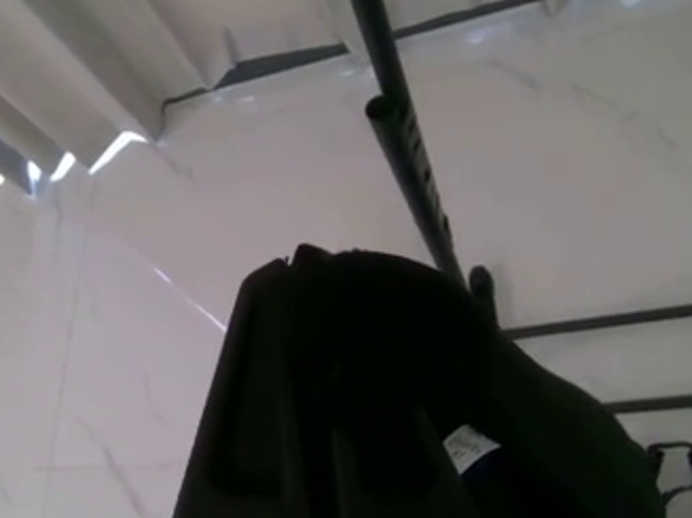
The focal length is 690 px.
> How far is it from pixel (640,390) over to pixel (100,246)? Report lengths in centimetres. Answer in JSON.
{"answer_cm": 117.0}
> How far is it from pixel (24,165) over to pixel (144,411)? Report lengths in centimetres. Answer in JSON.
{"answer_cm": 80.9}
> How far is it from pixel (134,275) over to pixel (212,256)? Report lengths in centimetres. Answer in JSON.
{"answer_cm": 20.0}
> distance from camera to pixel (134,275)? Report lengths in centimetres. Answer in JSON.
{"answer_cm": 154.8}
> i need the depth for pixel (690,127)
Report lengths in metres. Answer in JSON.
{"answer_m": 1.345}
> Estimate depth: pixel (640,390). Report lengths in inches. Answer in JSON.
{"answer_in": 46.0}
